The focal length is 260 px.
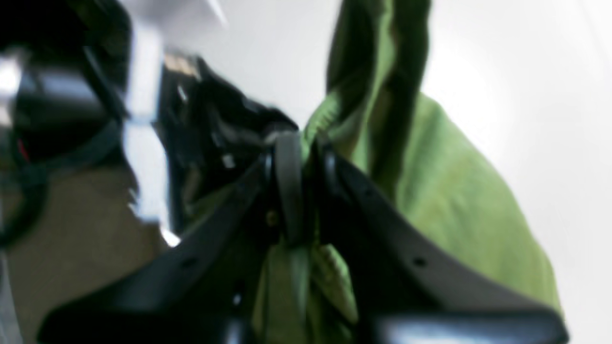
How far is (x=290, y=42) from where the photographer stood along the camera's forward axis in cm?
23.8

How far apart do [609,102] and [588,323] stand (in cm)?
17.1

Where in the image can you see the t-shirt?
[454,200]

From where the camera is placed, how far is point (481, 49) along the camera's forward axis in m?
0.23

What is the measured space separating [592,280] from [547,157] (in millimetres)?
88

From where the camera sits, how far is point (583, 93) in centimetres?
21.0

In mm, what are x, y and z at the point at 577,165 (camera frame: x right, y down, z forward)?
(203, -5, 194)

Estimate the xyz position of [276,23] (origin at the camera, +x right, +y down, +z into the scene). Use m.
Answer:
(-0.028, -0.140, 0.245)

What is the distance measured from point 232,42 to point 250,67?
34 mm

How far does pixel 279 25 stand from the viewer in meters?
0.24

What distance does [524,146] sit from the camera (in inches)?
7.88

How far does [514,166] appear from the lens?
0.644 feet

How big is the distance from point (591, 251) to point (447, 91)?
0.495 ft

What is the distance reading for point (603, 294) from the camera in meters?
0.17

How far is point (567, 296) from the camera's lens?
0.561ft
